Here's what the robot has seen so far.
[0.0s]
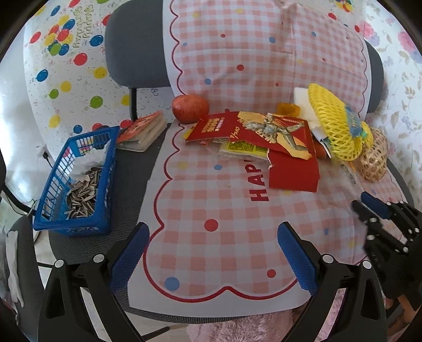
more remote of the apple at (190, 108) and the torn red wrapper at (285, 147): The apple.
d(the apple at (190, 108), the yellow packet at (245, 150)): 157 millimetres.
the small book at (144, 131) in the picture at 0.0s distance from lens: 259 millimetres.
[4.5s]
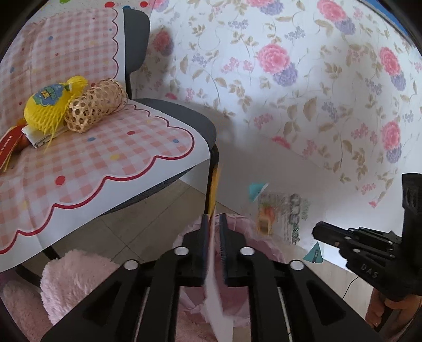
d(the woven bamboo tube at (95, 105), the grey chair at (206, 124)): 228 millimetres.
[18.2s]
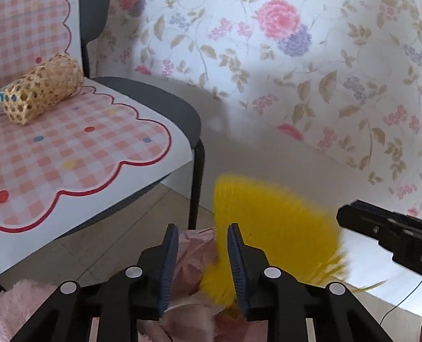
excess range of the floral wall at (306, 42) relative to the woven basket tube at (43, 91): 186 millimetres.
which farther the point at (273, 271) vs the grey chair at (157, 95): The grey chair at (157, 95).
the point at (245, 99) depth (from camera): 550 millimetres.
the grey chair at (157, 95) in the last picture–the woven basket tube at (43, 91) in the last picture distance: 198 millimetres.
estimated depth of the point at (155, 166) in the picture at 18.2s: 244 millimetres.
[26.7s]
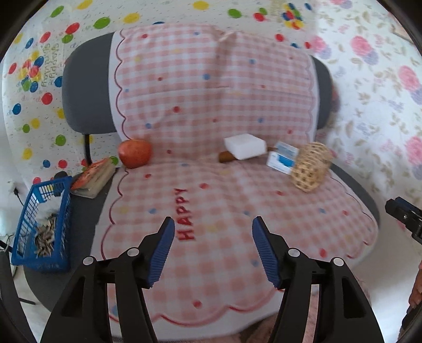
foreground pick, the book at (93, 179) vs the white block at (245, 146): The book.
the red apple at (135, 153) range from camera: 328 millimetres.
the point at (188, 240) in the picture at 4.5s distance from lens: 88 millimetres.
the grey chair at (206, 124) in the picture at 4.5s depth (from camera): 330 millimetres.
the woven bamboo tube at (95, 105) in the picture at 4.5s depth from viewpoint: 212 millimetres.
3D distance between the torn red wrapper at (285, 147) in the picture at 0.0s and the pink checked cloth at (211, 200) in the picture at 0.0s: 125 millimetres.
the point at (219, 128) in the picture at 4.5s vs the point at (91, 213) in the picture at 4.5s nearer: The point at (91, 213) in the picture at 4.5s.
